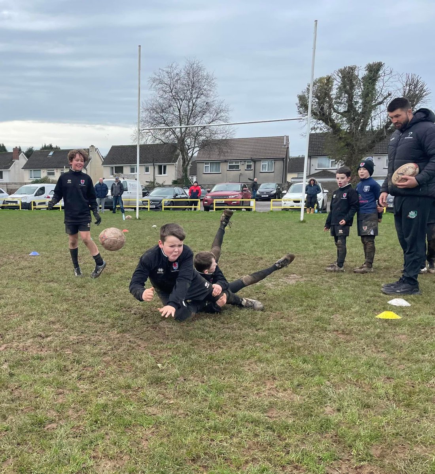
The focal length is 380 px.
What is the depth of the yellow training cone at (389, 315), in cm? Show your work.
Opposite edges: (376, 316), (401, 317)
Real span ≈ 29.4 cm
Apparent span = √((401 − 376)² + (317 − 316)²) = 25 px
Distance from the camera = focal length × real span / apparent span = 380 × 29.4 / 25 = 446.9 cm
